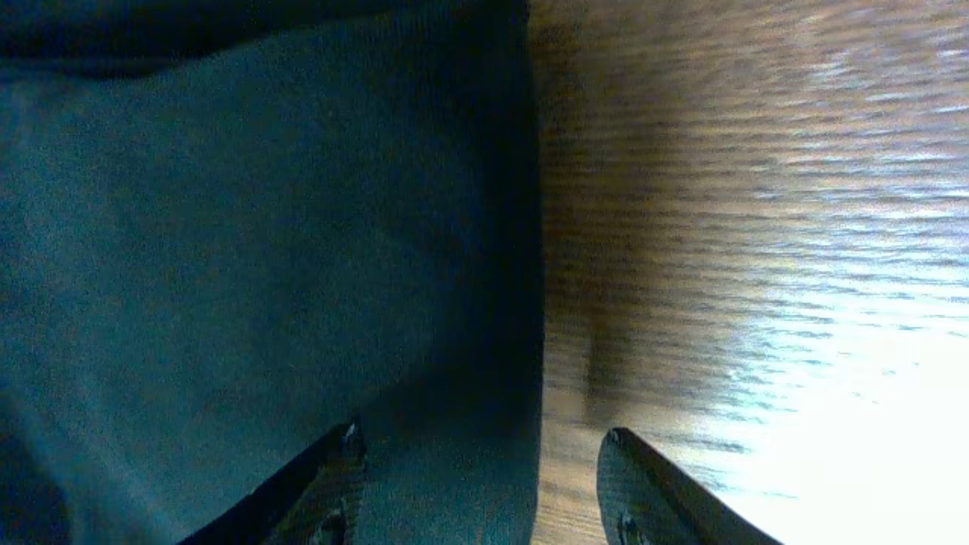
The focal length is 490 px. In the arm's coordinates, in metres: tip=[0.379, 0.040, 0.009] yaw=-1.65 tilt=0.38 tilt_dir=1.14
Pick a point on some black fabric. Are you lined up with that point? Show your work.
Black fabric: at (258, 258)
Spot straight below the gripper: (503, 411)
Error right in the image: about -0.060 m
Error up in the image: about 0.030 m
Image right, in the arm's axes = (cos(yaw), sin(yaw)) = (cos(-1.65), sin(-1.65)) = (-0.079, -0.997)
Image up, in the arm's axes = (-sin(yaw), cos(yaw)) = (0.997, -0.079)
Move = error right * image right + error up * image up = -0.060 * (-0.079, -0.997) + 0.030 * (0.997, -0.079) = (0.035, 0.057) m
New position = tip + move = (0.379, 0.040) + (0.035, 0.057) = (0.414, 0.097) m
Length of the move = sqrt(0.035^2 + 0.057^2) = 0.067 m
Lined up (within 0.02 m)? 0.067 >= 0.02, so no
